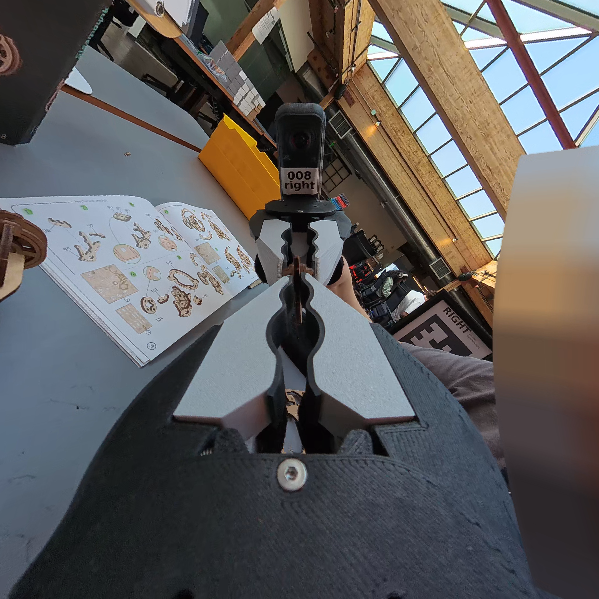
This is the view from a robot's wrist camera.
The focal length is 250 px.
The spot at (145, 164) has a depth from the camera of 0.345 m.
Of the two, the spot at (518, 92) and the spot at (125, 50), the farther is the spot at (518, 92).
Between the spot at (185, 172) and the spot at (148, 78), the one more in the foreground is the spot at (185, 172).
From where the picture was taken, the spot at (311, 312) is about 0.102 m away.
